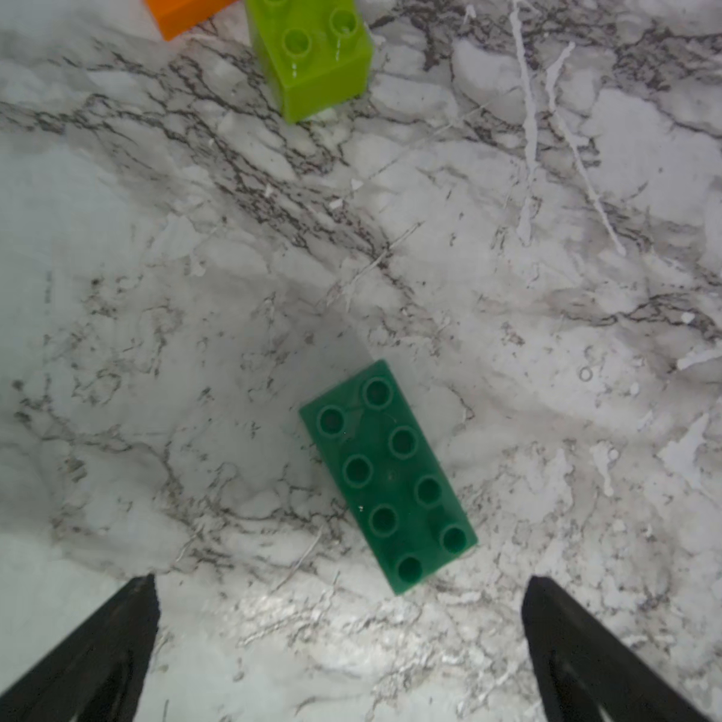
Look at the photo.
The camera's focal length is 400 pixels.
Comparing the lime brick seen at column 313, row 56 with the dark green brick seen at column 388, row 479, the fingertips are nearer to the dark green brick.
